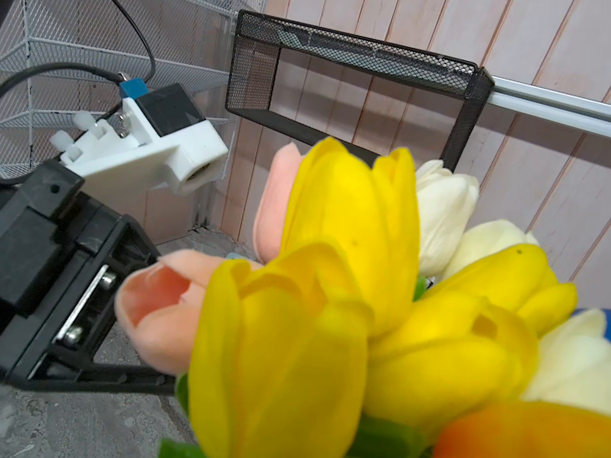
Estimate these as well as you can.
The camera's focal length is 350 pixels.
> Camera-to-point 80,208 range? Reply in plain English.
Point 80,208 sits 0.134 meters from the camera.
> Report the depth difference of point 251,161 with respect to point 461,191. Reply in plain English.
The distance from the camera to point 251,161 exceeds that to point 461,191 by 0.598 meters.
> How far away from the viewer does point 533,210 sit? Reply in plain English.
The depth at point 533,210 is 0.498 meters.
